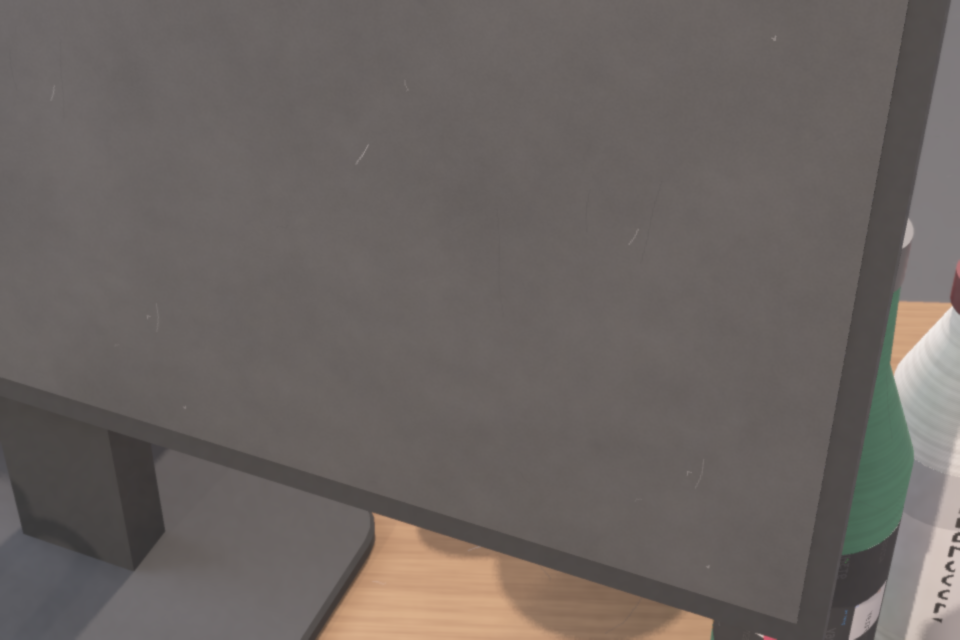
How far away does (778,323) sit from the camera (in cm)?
48.6

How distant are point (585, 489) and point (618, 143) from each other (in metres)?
0.136

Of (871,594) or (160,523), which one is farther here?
(160,523)

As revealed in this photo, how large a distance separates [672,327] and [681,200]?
4.6 cm

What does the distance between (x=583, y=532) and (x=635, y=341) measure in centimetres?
8.9

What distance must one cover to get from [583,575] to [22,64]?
0.251 meters

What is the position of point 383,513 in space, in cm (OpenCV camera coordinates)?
(-3.4, 6.9, 60.9)

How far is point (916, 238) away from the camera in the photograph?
2178mm

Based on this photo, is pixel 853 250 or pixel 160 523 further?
pixel 160 523

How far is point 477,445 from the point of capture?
1.860 ft

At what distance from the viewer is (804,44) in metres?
0.430

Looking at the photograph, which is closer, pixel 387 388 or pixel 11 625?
pixel 387 388

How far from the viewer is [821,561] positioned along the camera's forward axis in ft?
1.759

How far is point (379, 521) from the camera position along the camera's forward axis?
2.454ft

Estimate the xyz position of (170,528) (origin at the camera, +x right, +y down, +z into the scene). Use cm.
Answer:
(-13.2, 8.9, 73.1)

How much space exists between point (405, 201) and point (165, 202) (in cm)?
9.0

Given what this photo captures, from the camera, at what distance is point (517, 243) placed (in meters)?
0.507

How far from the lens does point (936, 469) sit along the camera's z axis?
0.621 metres

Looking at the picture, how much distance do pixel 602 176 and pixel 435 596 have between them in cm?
28.7

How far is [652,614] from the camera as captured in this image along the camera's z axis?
70.7cm

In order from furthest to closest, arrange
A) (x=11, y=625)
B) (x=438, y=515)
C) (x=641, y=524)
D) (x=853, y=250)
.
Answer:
(x=11, y=625) → (x=438, y=515) → (x=641, y=524) → (x=853, y=250)

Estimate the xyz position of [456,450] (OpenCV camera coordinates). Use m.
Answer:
(-0.008, 0.044, 0.573)

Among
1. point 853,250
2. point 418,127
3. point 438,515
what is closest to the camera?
point 853,250
